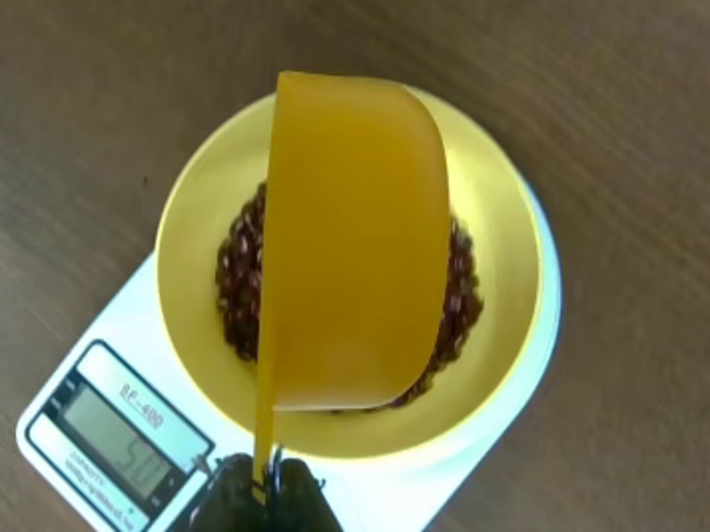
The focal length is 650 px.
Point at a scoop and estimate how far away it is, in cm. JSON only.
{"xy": [355, 180], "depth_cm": 10.8}
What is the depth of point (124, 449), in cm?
26.6
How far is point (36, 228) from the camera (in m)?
0.311
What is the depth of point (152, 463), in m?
0.262
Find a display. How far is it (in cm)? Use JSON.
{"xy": [94, 421], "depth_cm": 27.0}
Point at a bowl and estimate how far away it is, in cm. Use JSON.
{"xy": [395, 431], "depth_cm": 20.4}
